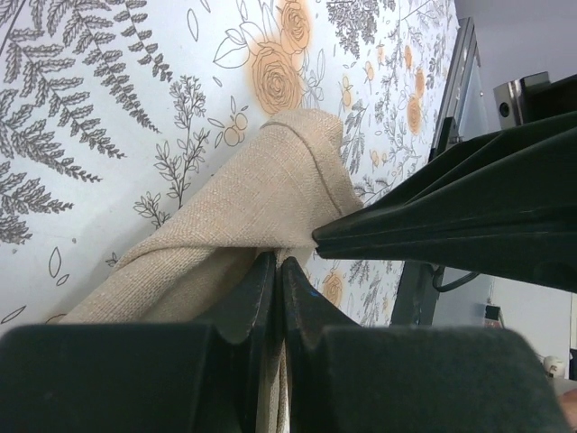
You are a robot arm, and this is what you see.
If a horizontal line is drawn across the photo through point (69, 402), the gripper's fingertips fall above it.
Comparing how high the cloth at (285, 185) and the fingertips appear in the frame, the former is higher.
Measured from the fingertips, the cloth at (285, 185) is 0.03 meters away.
